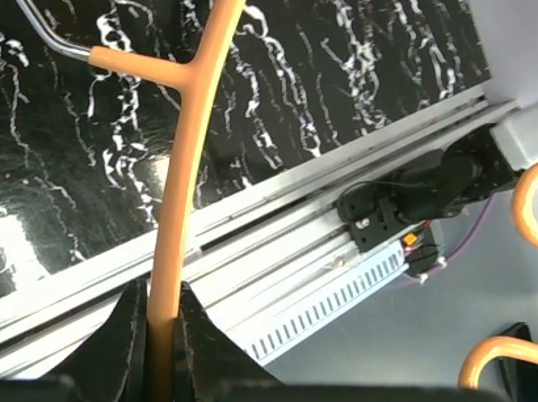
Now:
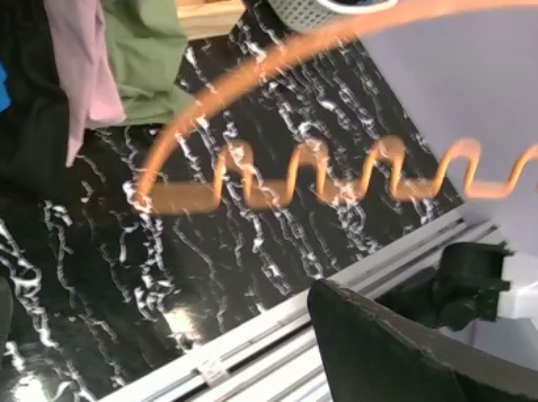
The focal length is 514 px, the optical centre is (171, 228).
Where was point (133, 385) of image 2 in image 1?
[94, 259]
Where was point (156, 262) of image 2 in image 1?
[131, 120]
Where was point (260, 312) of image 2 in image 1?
[245, 186]
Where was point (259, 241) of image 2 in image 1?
[254, 104]
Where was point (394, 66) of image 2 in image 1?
out of view
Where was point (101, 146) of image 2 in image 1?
out of view
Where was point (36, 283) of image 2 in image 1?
out of view
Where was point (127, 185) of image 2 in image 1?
[103, 20]
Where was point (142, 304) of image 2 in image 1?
[110, 169]
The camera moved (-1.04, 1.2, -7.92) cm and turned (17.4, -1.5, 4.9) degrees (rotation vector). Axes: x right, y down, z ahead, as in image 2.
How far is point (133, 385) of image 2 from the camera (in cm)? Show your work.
Same point in image 1: (94, 259)
Lens distortion: small
Without the rotation = (94, 259) rotated by (-17.4, 1.5, -4.9) degrees = (113, 430)
Shift in y = 430 − 385 = 45 px
Pixels from centre = 430 − 228 = 202 px
Depth = (focal length × move down − pixels from centre × move ahead) / shift = (514 × 1.2 − 202 × (-7.92)) / 45 = (616.8 − (-1599.84)) / 45 = 2216.64 / 45 = 49.3 cm
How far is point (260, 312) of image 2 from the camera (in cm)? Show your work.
Same point in image 1: (245, 186)
Lens distortion: small
Without the rotation = (245, 186) rotated by (-17.4, 1.5, -4.9) degrees = (263, 337)
Shift in y = 337 − 312 = 25 px
Pixels from centre = 337 − 228 = 109 px
Depth = (focal length × move down − pixels from centre × move ahead) / shift = (514 × 1.2 − 109 × (-7.92)) / 25 = (616.8 − (-863.28)) / 25 = 1480.08 / 25 = 59.2 cm
